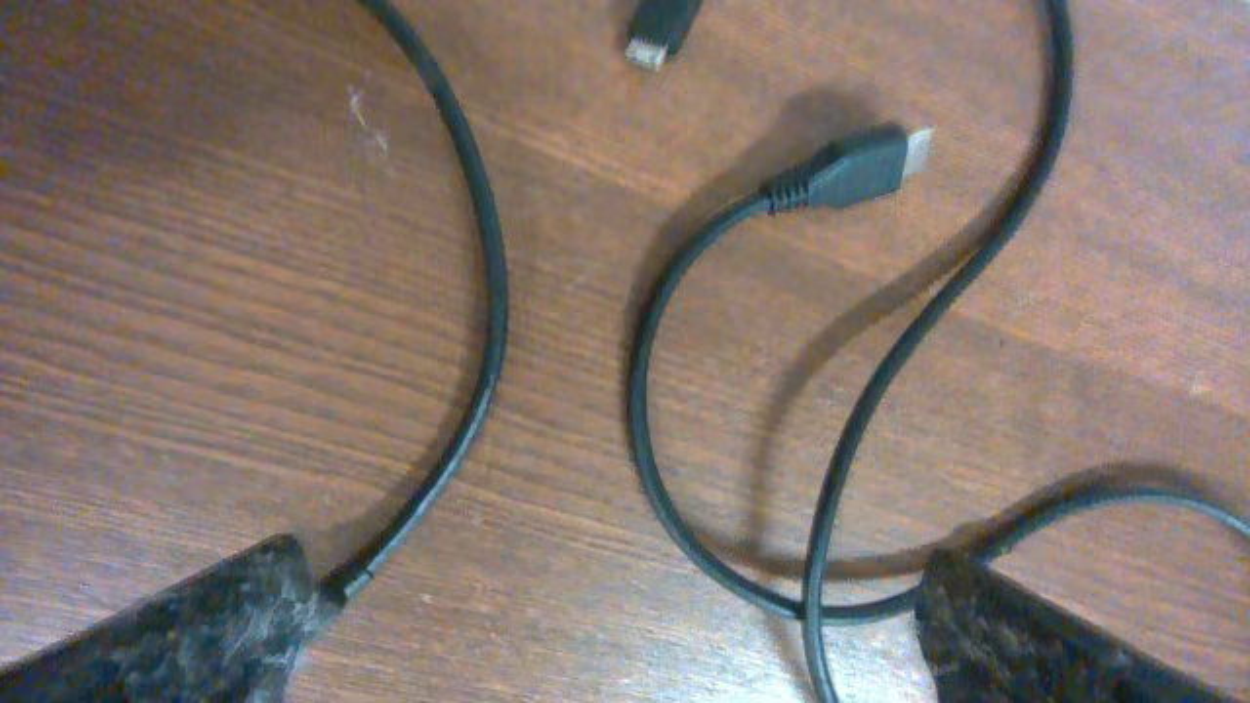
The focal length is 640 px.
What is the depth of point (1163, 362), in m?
0.224
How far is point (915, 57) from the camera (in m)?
0.203
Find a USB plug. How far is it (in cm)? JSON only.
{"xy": [657, 36], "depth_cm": 17.9}
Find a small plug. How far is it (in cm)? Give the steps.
Location: (862, 166)
Edge pixels: (842, 140), (860, 201)
Size in pixels = √((860 − 842)² + (201 − 140)²) = 64 px
Actual size ≈ 1.9 cm
Distance = focal length × actual size ÷ size in pixels = 640 × 1.9 ÷ 64 = 19.0 cm
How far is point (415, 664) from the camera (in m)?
0.175
